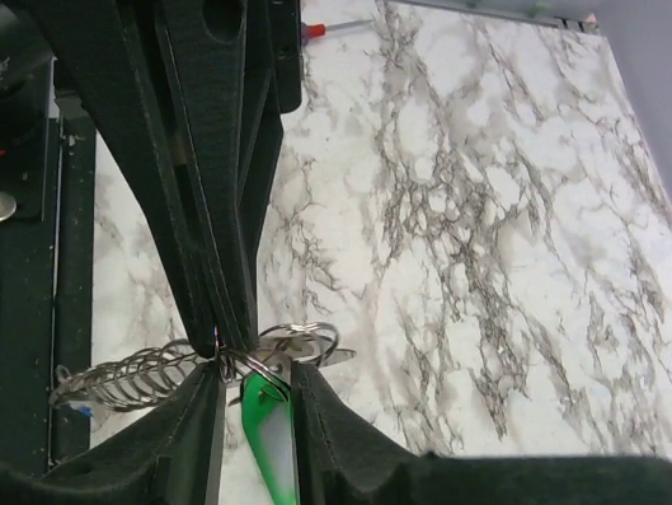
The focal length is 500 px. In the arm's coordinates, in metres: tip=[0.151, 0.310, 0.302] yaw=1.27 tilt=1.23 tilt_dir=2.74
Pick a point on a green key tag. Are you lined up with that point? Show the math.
Green key tag: pixel (267, 403)
Where the gripper would land, going straight down: (261, 374)
Error right in the image ≈ 0.003 m
Error up in the image ≈ -0.009 m
Image right, in the arm's axes = (cos(yaw), sin(yaw)) = (cos(1.27), sin(1.27)) = (0.296, 0.955)
Image up, in the arm's axes = (-sin(yaw), cos(yaw)) = (-0.955, 0.296)
Move = error right × image right + error up × image up = 0.003 × (0.296, 0.955) + (-0.009) × (-0.955, 0.296) = (0.009, 0.000) m
Target = tip + move = (0.151, 0.310) + (0.009, 0.000) = (0.160, 0.310) m
Distance to move = √(0.009² + 0.000²) = 0.009 m
Lined up (within 0.02 m)? 0.009 < 0.02, so yes
